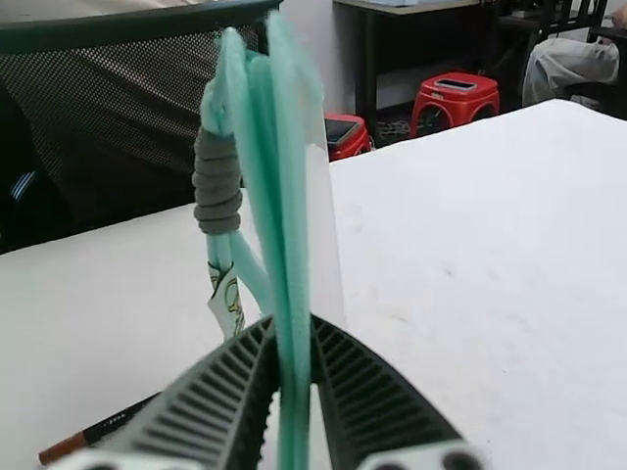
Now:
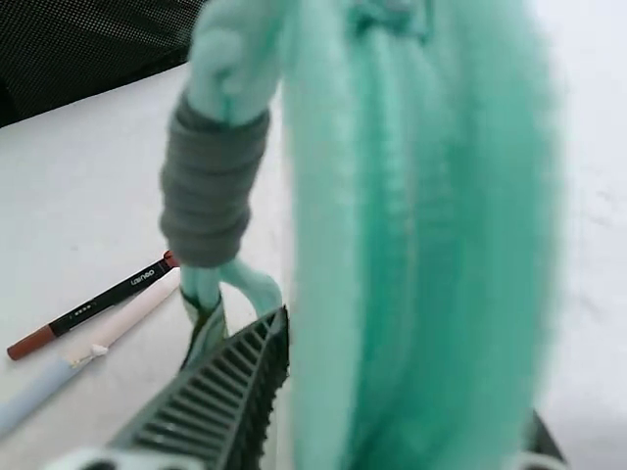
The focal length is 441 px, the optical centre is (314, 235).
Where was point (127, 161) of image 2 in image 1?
[172, 268]
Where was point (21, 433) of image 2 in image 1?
out of view
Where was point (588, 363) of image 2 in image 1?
out of view
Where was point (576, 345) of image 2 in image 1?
out of view
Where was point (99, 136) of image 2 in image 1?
[149, 243]
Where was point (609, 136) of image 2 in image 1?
out of view
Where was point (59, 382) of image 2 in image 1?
out of view
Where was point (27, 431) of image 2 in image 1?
out of view
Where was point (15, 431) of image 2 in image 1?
out of view
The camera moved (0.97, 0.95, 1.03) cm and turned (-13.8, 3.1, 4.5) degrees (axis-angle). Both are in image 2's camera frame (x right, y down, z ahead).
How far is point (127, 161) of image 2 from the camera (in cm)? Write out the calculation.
Match in image 1: (172, 268)
Lens distortion: small
Corrected for the turn = (172, 268) rotated by (13.8, -3.1, -4.5) degrees = (143, 173)
Parallax in x = 143 - 127 = 16 px
Pixels from centre = 143 - 314 = -171 px
Depth = (focal length * move right - pixels from centre * move ahead) / parallax = (441 * 0.97 - (-171) * 1.03) / 16 = (427.77 - (-176.13)) / 16 = 603.9 / 16 = 37.7 cm
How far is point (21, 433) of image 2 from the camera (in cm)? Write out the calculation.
Match in image 1: out of view, so can't triangulate
Depth by eye ~ 23.5 cm
